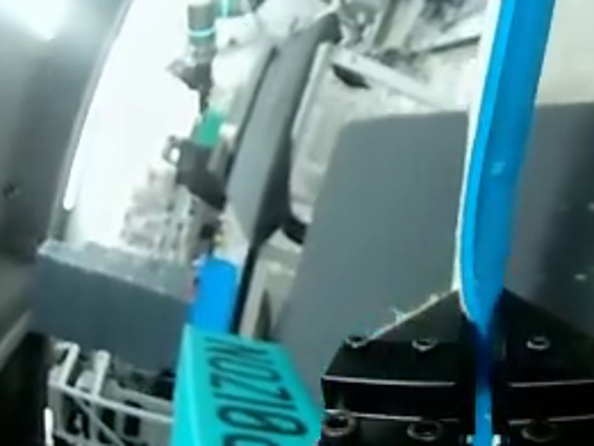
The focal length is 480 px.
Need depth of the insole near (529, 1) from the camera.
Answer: About 0.06 m
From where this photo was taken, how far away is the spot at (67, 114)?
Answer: About 5.07 m
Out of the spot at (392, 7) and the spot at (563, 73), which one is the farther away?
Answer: The spot at (392, 7)
